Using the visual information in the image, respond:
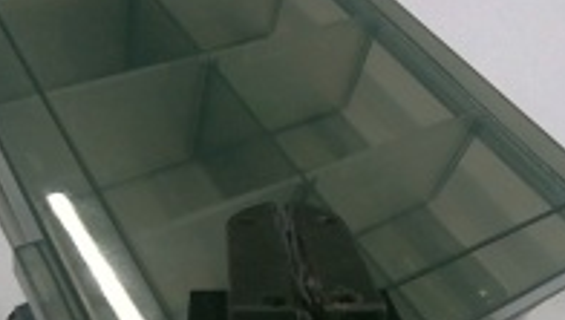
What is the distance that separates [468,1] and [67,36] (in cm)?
19.7

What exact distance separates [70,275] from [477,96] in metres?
0.124

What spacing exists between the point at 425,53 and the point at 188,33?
0.072m

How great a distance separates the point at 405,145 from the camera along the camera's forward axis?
0.562ft

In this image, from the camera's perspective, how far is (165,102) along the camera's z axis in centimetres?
17.8

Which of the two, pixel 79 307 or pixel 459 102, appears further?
pixel 459 102

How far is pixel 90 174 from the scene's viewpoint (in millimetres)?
137

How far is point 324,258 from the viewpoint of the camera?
0.291ft

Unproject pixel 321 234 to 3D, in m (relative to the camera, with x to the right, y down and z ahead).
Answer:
(0.006, 0.012, 0.096)

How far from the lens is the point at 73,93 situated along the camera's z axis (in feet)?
0.513

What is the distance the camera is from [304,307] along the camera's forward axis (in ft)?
0.261

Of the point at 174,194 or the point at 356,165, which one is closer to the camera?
the point at 356,165

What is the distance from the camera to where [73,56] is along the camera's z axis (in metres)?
0.205

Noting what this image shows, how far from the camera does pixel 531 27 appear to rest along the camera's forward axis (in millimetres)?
309

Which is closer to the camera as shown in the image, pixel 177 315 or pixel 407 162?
pixel 177 315

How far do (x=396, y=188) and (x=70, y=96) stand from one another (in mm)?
87

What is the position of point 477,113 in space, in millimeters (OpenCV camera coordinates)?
(54, -13, 184)
